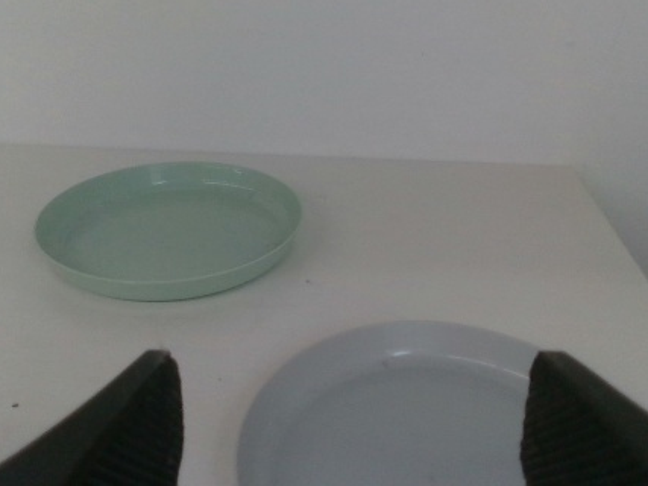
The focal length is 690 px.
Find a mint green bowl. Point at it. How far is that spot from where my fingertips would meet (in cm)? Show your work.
Where the fingertips would meet: pixel (360, 394), depth ≈ 11.9 cm
Mint green bowl: pixel (172, 228), depth ≈ 51.4 cm
Forward = object depth - fingertip depth = 51.4 - 11.9 = 39.5 cm
Right of the fingertips ≈ -11.9 cm
Down from the fingertips ≈ -1.9 cm
Straight-line distance = √(forward² + right² + down²) = √(39.5² + (-11.9)² + (-1.9)²) = 41.3 cm
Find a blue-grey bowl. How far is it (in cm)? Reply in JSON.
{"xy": [405, 404], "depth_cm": 35.1}
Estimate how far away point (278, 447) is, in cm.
32.2
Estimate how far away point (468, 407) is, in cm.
35.0
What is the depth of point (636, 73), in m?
0.598
